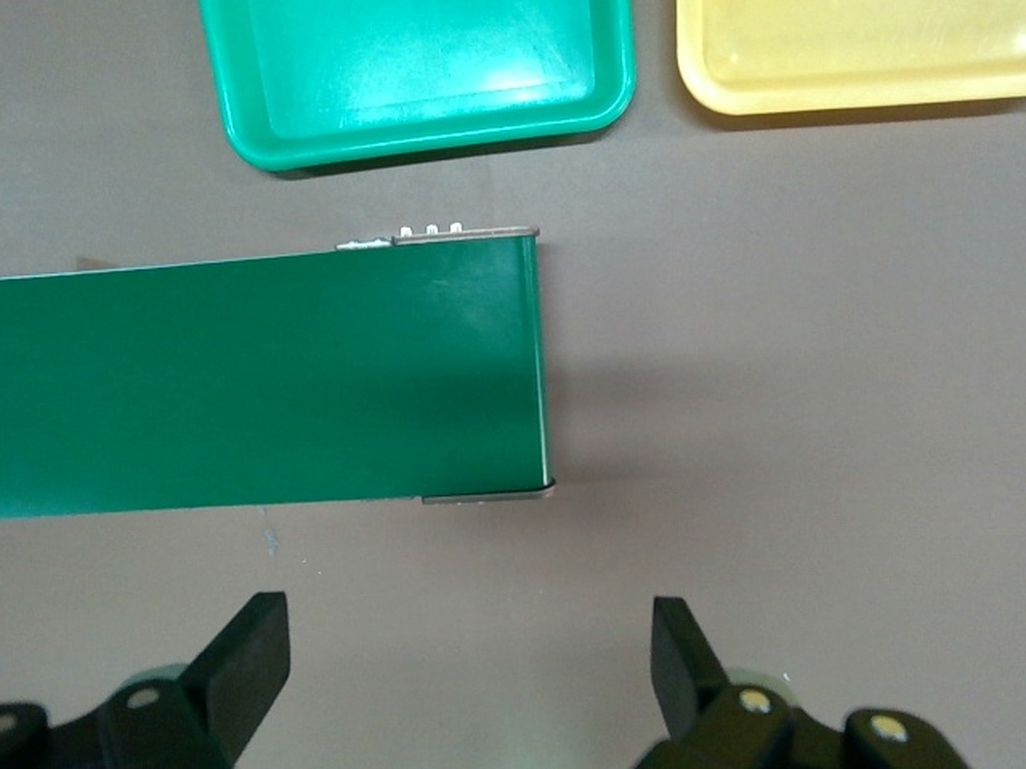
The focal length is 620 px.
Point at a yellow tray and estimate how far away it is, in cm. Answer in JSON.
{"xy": [754, 56], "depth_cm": 38.0}
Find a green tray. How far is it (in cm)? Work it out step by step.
Position in the image: (326, 80)
Edge pixels: (215, 84), (634, 84)
Size in pixels = 634 - 215 = 419 px
True size ≈ 25.3 cm
Depth = focal length * true size / size in pixels = 620 * 25.3 / 419 = 37.4 cm
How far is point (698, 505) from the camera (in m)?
0.45
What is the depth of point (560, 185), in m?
0.40
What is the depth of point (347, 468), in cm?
37.3
